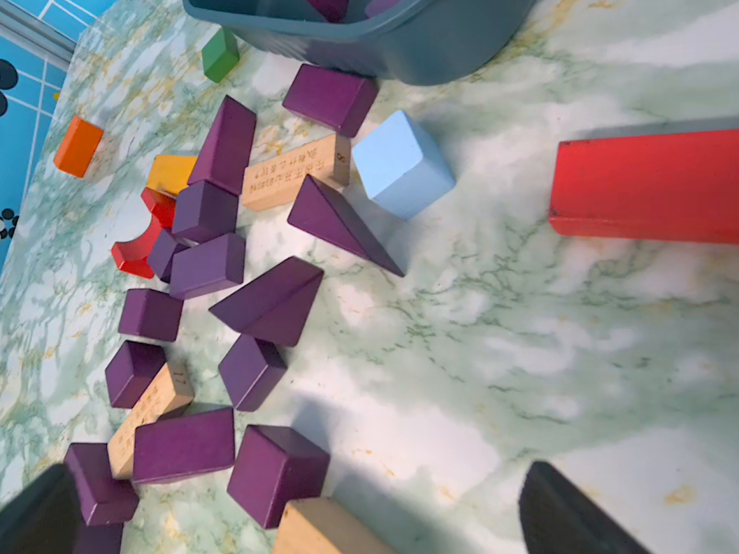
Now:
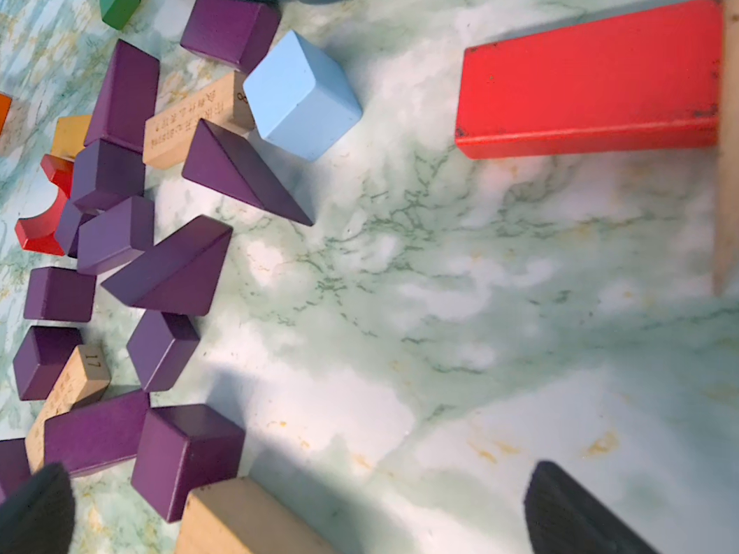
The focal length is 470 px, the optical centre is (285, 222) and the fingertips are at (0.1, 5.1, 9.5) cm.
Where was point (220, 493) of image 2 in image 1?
[313, 507]
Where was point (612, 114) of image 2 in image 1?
[693, 213]
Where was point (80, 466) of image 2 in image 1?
[165, 473]
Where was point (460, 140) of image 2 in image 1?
[552, 219]
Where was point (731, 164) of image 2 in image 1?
out of view
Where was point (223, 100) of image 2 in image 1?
[324, 158]
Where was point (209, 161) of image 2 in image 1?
[315, 212]
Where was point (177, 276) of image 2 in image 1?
[276, 309]
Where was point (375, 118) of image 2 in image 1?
[467, 189]
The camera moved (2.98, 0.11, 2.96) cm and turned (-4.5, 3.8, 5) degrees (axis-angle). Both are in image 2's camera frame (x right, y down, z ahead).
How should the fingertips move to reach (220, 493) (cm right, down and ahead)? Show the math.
Match in image 1: (313, 507)
Lens distortion: small
Without the rotation = (313, 507) rotated by (4.5, -3.8, -5) degrees = (303, 456)
Shift in x = 303 − 220 = 83 px
Pixels from centre = 303 − 285 = 18 px
Depth = (focal length × move right − pixels from centre × move ahead) ÷ shift = (470 × 2.98 − 18 × 2.96) ÷ 83 = (1400.6 − 53.28) ÷ 83 = 1347.32 ÷ 83 = 16.2 cm
Right of the camera ≈ -2.3 cm
Down from the camera ≈ 8.7 cm
Offset = (right, down, depth) − fingertips = (-2.3, 8.7, 16.2) − (0.1, 5.1, 9.5) = (-2.4, 3.6, 6.7) cm
Would the fingertips close on that exact spot? no
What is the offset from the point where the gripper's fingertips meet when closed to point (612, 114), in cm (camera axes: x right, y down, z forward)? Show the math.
Match in image 1: (693, 213)
Lens distortion: small, but non-square pixels can throw off triangulation
Depth by eye ≈ 11.7 cm
Right of the camera ≈ 8.1 cm
Down from the camera ≈ -2.5 cm
Offset = (right, down, depth) − fingertips = (8.1, -2.5, 11.7) − (0.1, 5.1, 9.5) = (8.0, -7.6, 2.2) cm
Would the fingertips close on that exact spot? no
